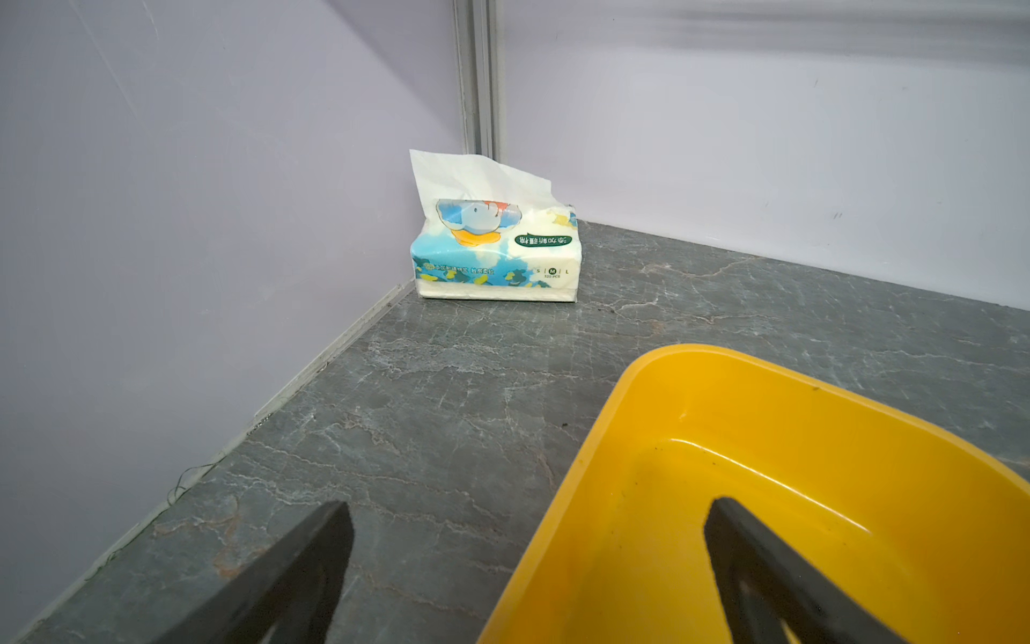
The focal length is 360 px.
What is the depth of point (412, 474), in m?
0.209
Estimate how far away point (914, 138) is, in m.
0.316
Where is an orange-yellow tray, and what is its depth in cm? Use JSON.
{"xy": [892, 504], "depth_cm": 16.5}
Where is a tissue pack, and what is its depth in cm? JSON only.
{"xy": [495, 247], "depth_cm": 29.0}
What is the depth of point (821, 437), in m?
0.176
